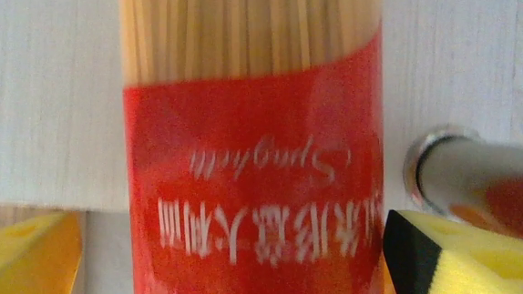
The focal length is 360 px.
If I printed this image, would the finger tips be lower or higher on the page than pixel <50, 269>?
higher
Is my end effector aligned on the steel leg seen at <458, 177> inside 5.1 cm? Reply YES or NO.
NO
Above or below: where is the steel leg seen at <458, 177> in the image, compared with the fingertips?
above
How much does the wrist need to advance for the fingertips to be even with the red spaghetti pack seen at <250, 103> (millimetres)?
10 mm
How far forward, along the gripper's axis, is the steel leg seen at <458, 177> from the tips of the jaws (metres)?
0.014 m
